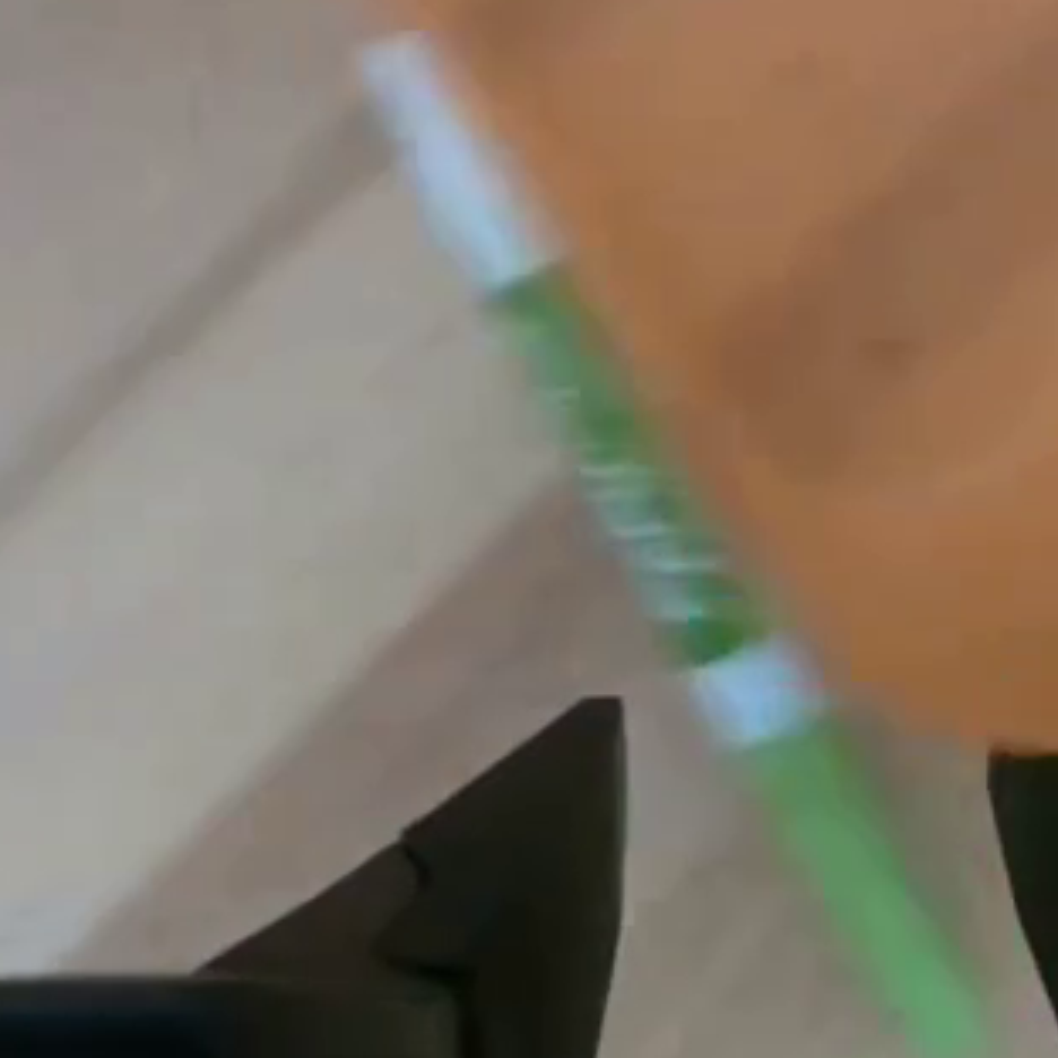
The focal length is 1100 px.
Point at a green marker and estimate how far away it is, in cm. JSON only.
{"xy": [768, 707], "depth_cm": 13.5}
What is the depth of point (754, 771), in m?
0.137
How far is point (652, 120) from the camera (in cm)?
12.9
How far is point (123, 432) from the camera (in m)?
0.132
